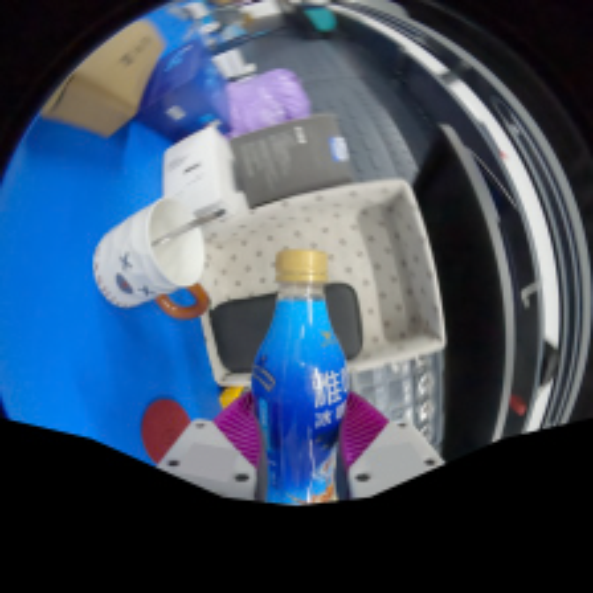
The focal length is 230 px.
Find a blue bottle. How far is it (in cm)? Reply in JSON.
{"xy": [300, 379], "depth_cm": 9.7}
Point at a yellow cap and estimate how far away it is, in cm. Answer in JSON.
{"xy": [292, 263], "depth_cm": 10.7}
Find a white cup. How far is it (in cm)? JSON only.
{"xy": [128, 271], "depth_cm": 14.3}
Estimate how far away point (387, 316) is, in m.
0.354
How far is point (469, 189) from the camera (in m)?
0.232
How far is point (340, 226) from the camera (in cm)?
36.8
